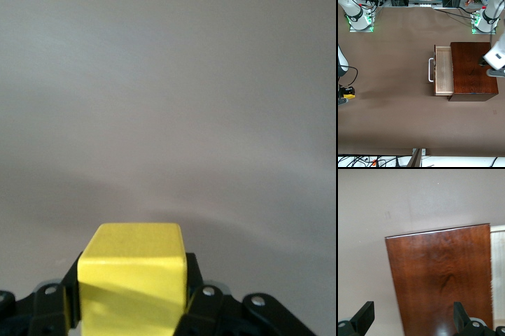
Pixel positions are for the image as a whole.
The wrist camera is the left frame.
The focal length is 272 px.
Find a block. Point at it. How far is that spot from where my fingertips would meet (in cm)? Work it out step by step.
Where the fingertips would meet: pixel (139, 267), depth ~ 16.4 cm
Block: pixel (133, 269), depth ~ 11.7 cm
Forward = object depth - fingertip depth = 11.7 - 16.4 = -4.7 cm
Right of the fingertips ~ 0.1 cm
Down from the fingertips ~ -1.7 cm
Total distance = sqrt(forward**2 + right**2 + down**2) = sqrt((-4.7)**2 + 0.1**2 + (-1.7)**2) = 5.0 cm
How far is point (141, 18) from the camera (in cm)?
22.9
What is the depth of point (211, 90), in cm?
23.7
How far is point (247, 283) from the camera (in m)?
0.271
